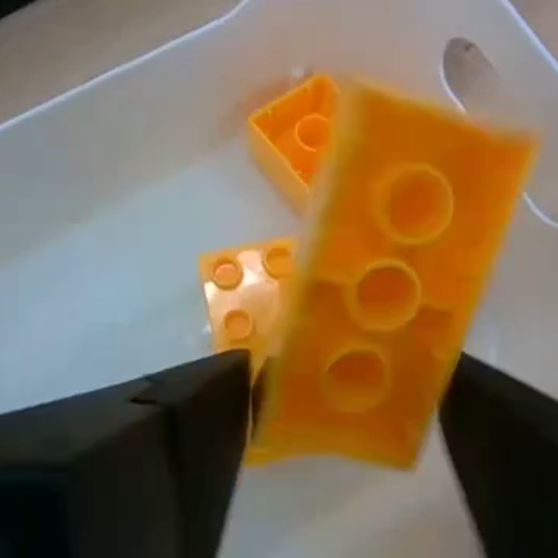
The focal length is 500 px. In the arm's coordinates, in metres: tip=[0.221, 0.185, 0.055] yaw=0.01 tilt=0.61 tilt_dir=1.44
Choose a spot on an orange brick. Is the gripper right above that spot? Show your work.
Orange brick: pixel (392, 303)
Where the gripper would land: (343, 371)
Error right in the image ≈ 0.004 m
Error up in the image ≈ 0.009 m
Image right, in the arm's axes = (cos(yaw), sin(yaw)) = (cos(0.01), sin(0.01)) = (1.000, 0.010)
Image up, in the arm's axes = (-sin(yaw), cos(yaw)) = (-0.010, 1.000)
Move = error right × image right + error up × image up = 0.004 × (1.000, 0.010) + 0.009 × (-0.010, 1.000) = (0.004, 0.009) m
Target = tip + move = (0.221, 0.185) + (0.004, 0.009) = (0.225, 0.194) m
Distance to move = √(0.004² + 0.009²) = 0.010 m
Lined up (within 0.02 m)? 0.010 < 0.02, so yes
